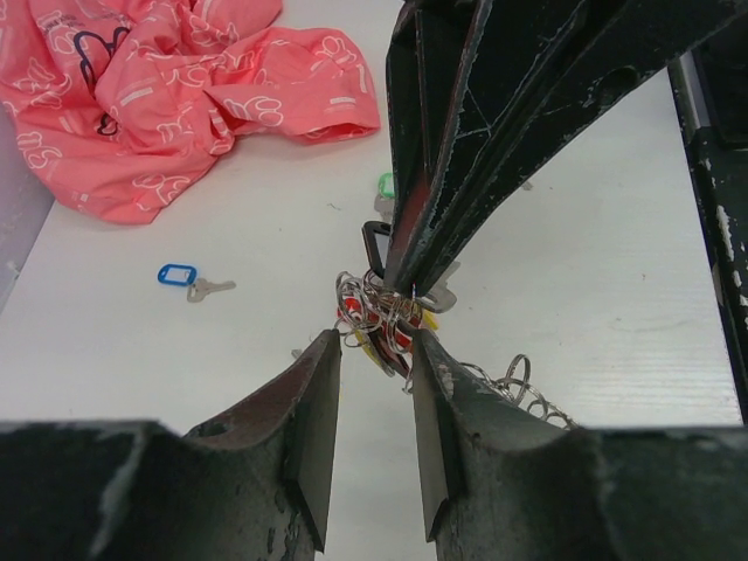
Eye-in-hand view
Q: my fingertips and the green-tagged key, less than 40cm apart?
A: yes
